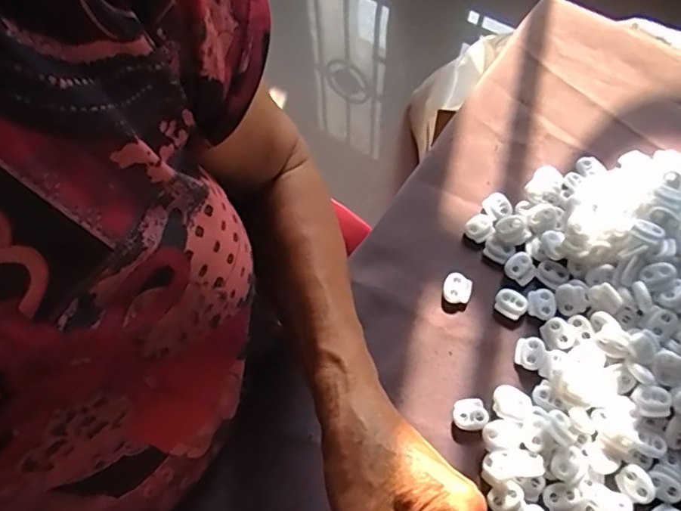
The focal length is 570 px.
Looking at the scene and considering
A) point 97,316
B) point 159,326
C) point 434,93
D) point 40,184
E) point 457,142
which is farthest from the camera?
point 434,93

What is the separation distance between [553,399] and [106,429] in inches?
10.63

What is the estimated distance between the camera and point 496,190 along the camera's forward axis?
17.46 inches

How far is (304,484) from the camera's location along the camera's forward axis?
361mm

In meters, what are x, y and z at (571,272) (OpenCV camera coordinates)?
(0.166, 0.012, 0.407)

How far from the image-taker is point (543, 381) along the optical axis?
37.7 cm

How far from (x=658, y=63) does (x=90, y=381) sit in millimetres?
505

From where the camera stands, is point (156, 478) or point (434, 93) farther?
point (434, 93)

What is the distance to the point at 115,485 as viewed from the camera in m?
0.294

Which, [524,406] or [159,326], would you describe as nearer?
[159,326]

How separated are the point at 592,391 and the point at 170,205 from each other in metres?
0.290

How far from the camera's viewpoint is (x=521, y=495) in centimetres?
34.5

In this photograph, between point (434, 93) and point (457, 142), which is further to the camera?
point (434, 93)

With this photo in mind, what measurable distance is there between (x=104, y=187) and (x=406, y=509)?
0.596 ft

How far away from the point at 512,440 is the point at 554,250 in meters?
0.138

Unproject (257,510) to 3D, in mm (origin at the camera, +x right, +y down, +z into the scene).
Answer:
(-52, 159, 353)

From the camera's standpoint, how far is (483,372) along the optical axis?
38.6 cm

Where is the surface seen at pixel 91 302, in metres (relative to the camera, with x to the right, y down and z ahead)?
(-0.099, 0.019, 0.225)

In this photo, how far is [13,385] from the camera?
8.45 inches

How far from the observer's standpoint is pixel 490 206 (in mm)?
433

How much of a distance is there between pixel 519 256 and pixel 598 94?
17.8 cm

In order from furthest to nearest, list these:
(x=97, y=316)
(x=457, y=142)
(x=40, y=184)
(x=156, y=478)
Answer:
(x=457, y=142) > (x=156, y=478) > (x=97, y=316) > (x=40, y=184)

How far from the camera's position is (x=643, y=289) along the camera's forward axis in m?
0.377
